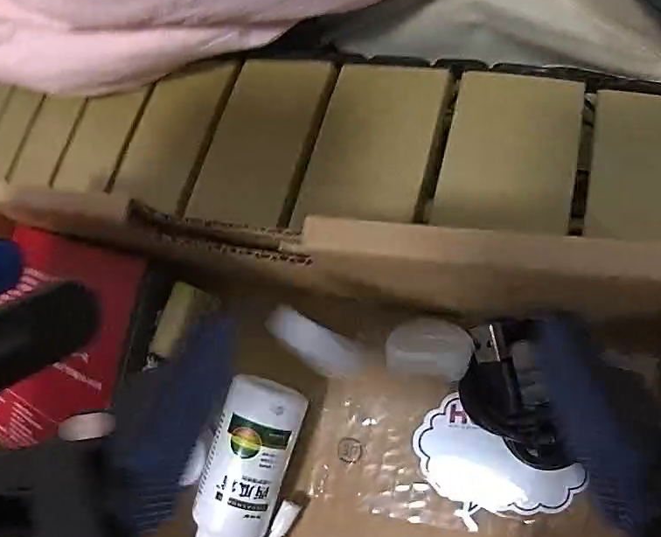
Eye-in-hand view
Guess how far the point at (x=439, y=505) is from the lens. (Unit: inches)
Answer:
~6.7 inches
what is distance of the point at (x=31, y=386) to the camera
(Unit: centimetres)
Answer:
~20.9 centimetres
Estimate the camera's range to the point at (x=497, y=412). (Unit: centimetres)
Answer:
~15.9 centimetres
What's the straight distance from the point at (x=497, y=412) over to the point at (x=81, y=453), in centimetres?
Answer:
~12.5 centimetres
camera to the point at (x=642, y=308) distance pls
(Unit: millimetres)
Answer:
~127 millimetres
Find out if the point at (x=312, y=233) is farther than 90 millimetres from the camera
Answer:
yes
